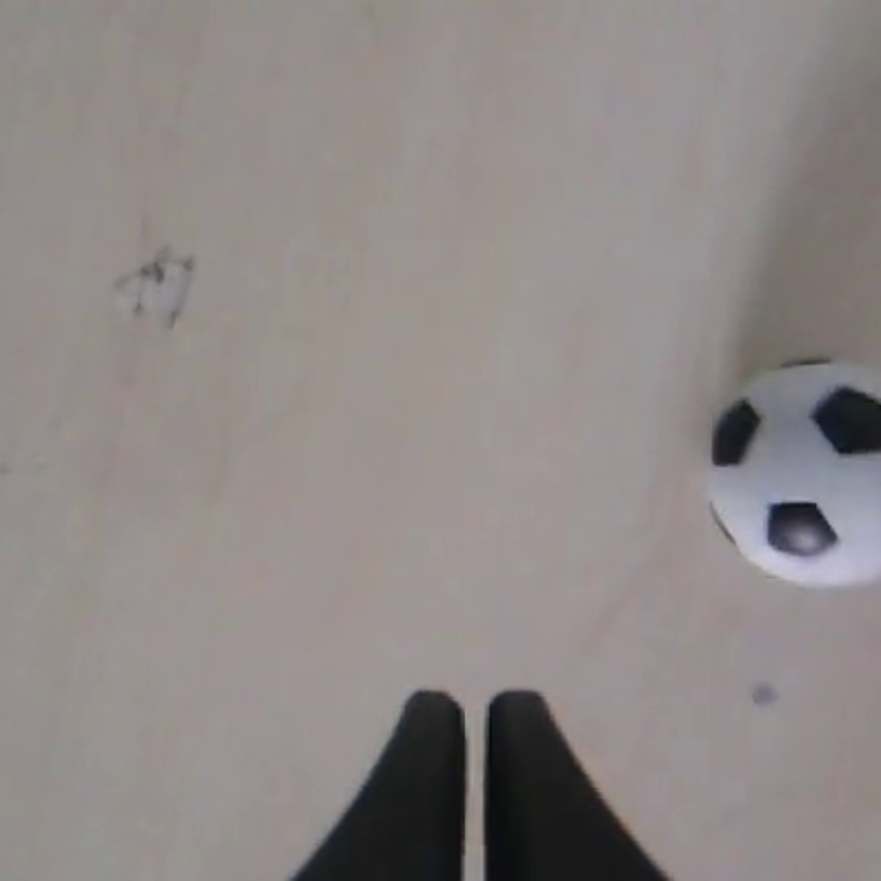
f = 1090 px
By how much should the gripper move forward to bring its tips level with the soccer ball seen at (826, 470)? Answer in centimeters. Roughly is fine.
~5 cm

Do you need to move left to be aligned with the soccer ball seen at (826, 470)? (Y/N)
N

